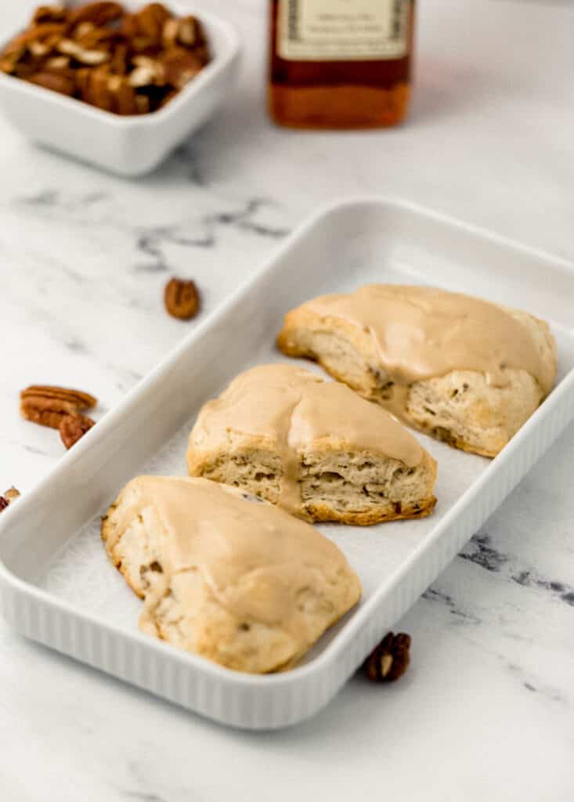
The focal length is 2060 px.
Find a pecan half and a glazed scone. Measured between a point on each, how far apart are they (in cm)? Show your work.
Pecan half: pixel (52, 403), depth ~ 75.5 cm
Glazed scone: pixel (431, 359), depth ~ 73.8 cm
Difference in the image plane ~ 13.8 cm
Depth difference = 75.5 - 73.8 = 1.7 cm
Distance = sqrt(difference in the image plane**2 + depth difference**2) = sqrt(13.8**2 + 1.7**2) = 13.9 cm
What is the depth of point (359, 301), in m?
0.765
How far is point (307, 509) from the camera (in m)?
0.705
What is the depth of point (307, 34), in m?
0.869
